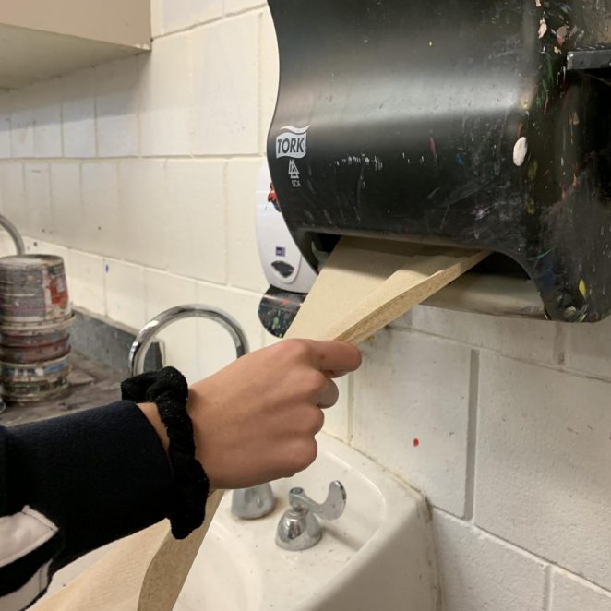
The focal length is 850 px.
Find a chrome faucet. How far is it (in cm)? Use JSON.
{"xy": [137, 353], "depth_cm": 98.3}
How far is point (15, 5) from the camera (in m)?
1.141
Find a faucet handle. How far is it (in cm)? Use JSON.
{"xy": [324, 507], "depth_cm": 91.2}
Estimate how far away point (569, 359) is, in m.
0.794
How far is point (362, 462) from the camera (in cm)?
98.1
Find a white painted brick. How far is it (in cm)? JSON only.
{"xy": [571, 468], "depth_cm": 80.5}
